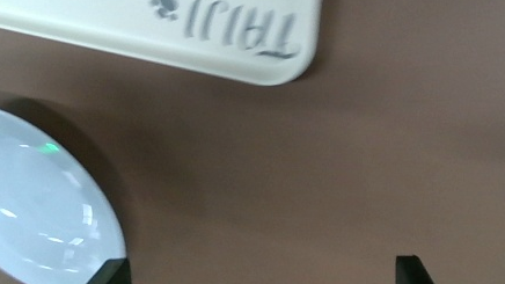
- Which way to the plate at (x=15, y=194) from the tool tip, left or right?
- Left
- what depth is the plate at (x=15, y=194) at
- Approximately 43.8 cm
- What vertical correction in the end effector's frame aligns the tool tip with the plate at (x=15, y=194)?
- Down by 6.4 cm
